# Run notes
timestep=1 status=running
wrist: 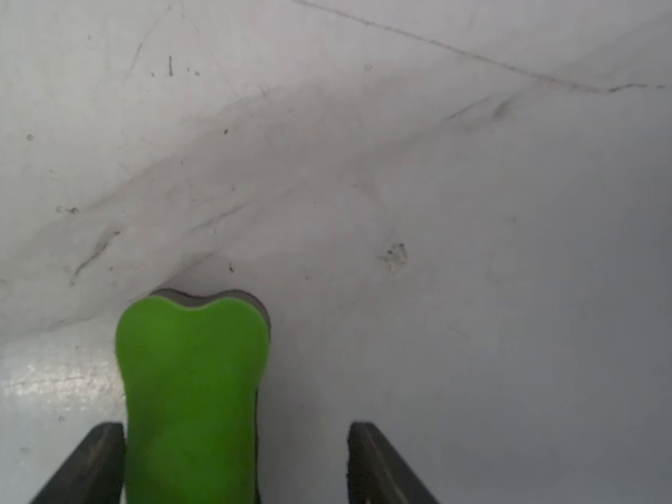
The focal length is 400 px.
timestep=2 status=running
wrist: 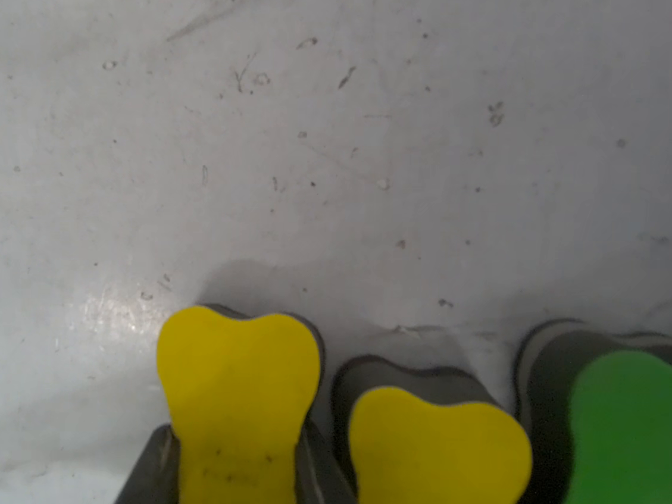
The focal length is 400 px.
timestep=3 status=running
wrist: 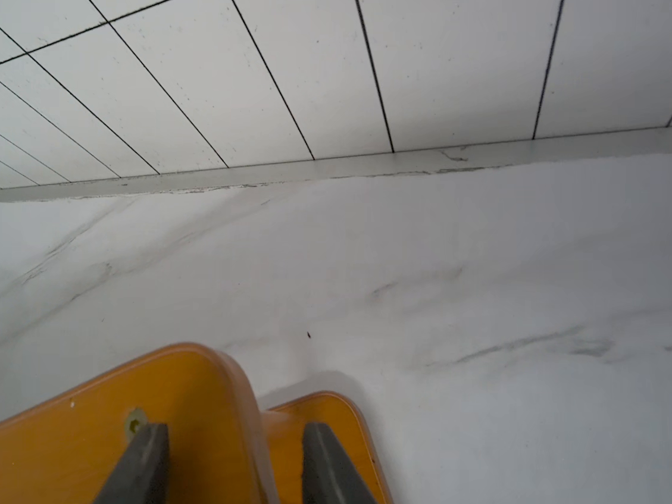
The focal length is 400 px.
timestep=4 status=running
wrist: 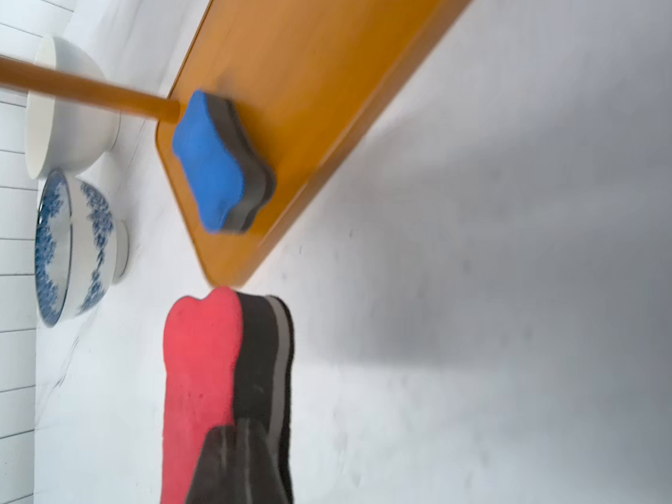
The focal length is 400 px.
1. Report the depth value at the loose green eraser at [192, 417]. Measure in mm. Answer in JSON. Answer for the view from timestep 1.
{"answer_mm": 86}
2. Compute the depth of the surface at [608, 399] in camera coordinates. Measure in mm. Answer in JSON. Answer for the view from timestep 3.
{"answer_mm": 214}
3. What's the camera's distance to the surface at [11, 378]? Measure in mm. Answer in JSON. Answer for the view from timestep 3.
{"answer_mm": 301}
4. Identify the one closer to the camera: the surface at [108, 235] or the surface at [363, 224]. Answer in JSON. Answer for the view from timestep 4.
{"answer": "surface at [363, 224]"}
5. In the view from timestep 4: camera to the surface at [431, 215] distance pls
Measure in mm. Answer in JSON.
{"answer_mm": 149}
